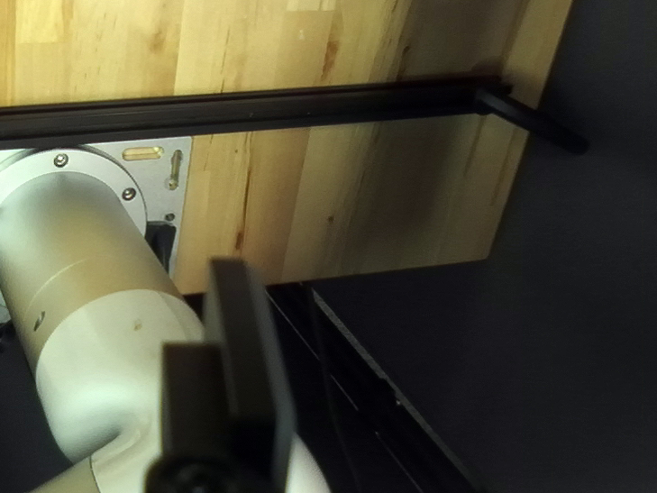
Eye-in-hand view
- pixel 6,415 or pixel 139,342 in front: Pixel 139,342.
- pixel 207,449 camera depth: 10.7 cm.
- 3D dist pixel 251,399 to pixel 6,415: 78.1 cm.
